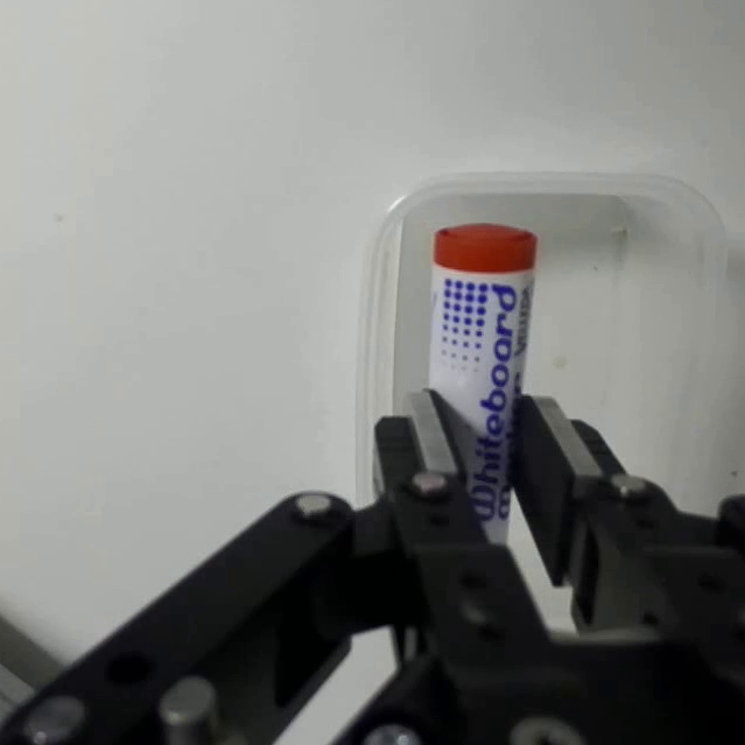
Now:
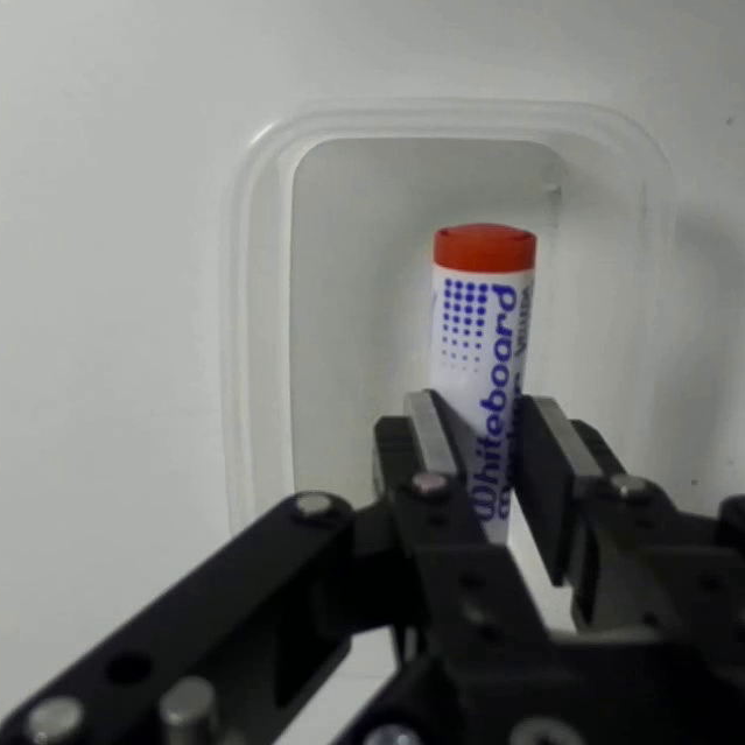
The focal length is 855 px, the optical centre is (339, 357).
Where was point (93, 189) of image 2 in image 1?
[238, 235]
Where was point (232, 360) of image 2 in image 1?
[346, 375]
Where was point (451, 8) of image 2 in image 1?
[539, 90]
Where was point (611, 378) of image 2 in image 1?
[666, 392]
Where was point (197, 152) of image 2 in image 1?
[325, 205]
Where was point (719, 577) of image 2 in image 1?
on the gripper
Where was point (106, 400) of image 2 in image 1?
[239, 407]
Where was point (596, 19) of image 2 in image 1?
[660, 97]
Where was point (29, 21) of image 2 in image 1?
[194, 101]
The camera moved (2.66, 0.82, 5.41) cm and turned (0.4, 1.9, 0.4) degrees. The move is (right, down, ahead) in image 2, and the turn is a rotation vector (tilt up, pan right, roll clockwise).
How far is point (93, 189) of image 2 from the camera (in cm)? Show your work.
Match in image 1: (238, 235)
Lens distortion: small
With the camera's turn undone = (238, 235) rotated by (-0.4, -1.9, -0.4) degrees = (208, 241)
Disparity in x = 208 - 93 = 115 px
Pixels from centre = 208 - 339 = -131 px
Depth = (focal length × move right - pixels from centre × move ahead) / disparity = (855 × 2.66 - (-131) × 5.41) / 115 = (2274.3 - (-708.71)) / 115 = 2983.01 / 115 = 25.9 cm
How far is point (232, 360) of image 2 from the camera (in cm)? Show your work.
Match in image 1: (346, 375)
Lens distortion: small
With the camera's turn undone = (346, 375) rotated by (-0.4, -1.9, -0.4) degrees = (318, 381)
Disparity in x = 318 - 232 = 86 px
Pixels from centre = 318 - 339 = -21 px
Depth = (focal length × move right - pixels from centre × move ahead) / disparity = (855 × 2.66 - (-21) × 5.41) / 86 = (2274.3 - (-113.61)) / 86 = 2387.91 / 86 = 27.8 cm
